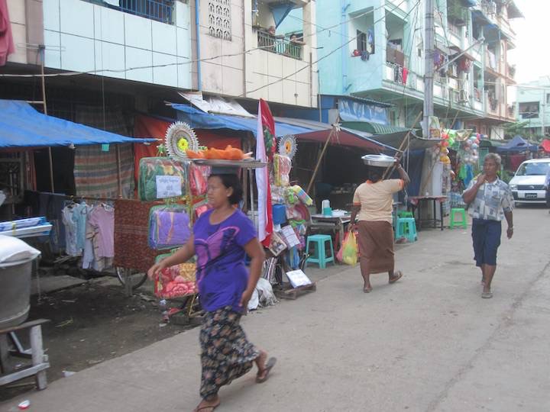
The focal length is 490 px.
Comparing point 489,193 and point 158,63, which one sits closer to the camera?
point 489,193

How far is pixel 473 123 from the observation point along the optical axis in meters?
29.8

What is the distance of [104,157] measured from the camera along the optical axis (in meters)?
9.27

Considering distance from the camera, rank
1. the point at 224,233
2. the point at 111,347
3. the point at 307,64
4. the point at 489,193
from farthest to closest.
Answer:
1. the point at 307,64
2. the point at 489,193
3. the point at 111,347
4. the point at 224,233

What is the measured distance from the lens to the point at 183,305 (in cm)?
550

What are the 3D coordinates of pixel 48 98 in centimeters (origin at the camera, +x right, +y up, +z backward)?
(-392, 186, -851)

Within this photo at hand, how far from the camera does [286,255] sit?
6.52 meters

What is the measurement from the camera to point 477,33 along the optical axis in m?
28.8

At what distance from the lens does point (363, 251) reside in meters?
6.38

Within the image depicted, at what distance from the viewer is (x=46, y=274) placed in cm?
776

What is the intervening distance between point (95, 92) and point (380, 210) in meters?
6.02

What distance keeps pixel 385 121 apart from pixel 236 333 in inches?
588

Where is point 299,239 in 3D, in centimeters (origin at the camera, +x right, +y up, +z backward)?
(34, -45, -664)

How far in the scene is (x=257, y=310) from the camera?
5633mm

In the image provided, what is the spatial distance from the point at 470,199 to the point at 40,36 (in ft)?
21.8

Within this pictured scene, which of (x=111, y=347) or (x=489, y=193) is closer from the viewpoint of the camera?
(x=111, y=347)

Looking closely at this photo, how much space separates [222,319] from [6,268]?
159cm

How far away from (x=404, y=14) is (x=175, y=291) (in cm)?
1680

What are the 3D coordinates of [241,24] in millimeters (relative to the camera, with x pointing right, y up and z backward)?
(-774, 4226, -11445)

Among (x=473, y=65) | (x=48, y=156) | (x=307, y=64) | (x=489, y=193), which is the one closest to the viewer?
(x=489, y=193)

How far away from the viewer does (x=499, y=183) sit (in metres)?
5.93

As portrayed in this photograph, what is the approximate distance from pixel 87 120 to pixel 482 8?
80.5ft

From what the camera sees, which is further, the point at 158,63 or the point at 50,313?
the point at 158,63
